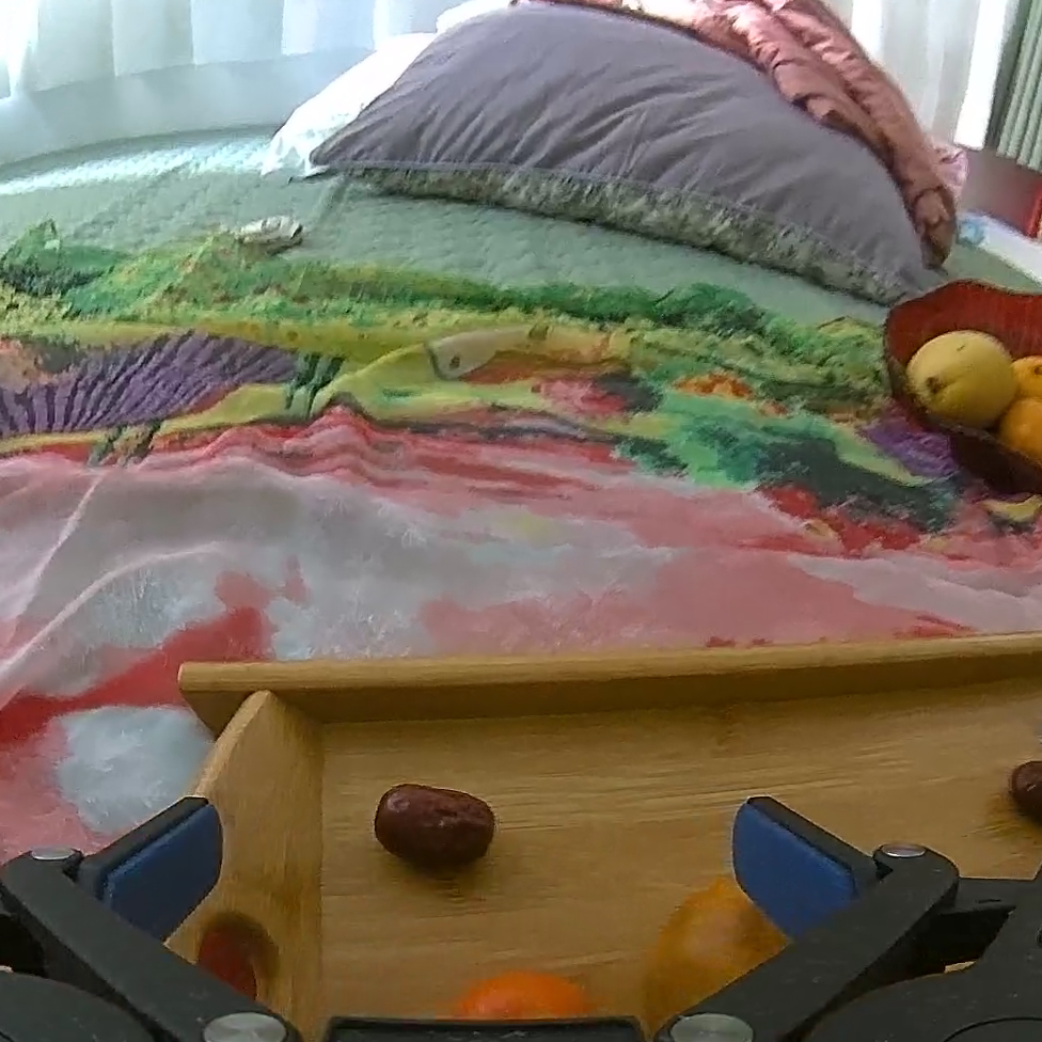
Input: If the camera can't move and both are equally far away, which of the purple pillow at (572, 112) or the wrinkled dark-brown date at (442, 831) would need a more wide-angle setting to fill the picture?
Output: the purple pillow
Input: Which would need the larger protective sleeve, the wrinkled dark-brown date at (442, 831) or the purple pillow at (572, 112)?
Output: the purple pillow
